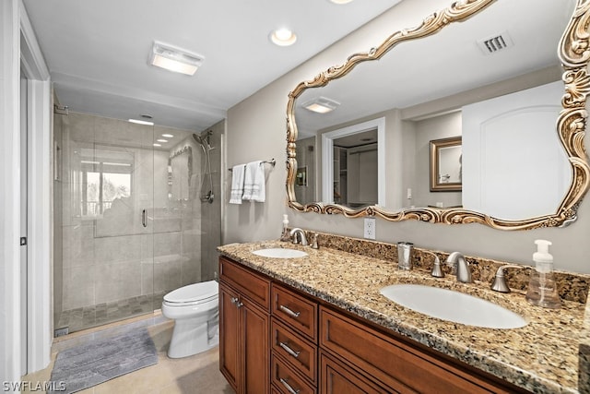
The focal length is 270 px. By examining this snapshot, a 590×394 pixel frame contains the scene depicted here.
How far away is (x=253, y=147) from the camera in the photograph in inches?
99.7

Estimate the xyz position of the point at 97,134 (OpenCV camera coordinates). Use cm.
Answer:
(-216, -68, 291)

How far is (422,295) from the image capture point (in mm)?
1096

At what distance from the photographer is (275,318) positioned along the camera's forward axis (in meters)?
1.24

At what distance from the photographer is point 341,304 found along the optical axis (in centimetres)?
89

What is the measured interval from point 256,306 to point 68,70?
7.53ft

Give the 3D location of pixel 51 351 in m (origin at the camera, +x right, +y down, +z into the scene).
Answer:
(-2.02, 1.27, 2.20)

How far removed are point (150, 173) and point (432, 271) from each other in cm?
317

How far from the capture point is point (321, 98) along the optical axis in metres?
1.84

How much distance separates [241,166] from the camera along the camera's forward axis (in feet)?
8.17

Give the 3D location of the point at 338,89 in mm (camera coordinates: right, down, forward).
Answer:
(281, -691, 1707)

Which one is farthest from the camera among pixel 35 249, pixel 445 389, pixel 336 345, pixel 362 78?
pixel 35 249

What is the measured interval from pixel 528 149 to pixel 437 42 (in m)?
0.63

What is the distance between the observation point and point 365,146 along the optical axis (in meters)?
1.55

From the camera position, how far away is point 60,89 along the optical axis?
222 centimetres

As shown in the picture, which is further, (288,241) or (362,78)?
(288,241)

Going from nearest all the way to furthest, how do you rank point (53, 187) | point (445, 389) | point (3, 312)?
1. point (445, 389)
2. point (3, 312)
3. point (53, 187)

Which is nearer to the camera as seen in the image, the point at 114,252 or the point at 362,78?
the point at 362,78

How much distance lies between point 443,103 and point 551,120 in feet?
1.30

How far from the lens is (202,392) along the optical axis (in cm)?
176

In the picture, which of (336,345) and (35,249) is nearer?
(336,345)

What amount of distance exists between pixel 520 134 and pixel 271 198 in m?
1.70

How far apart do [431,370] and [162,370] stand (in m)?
2.05
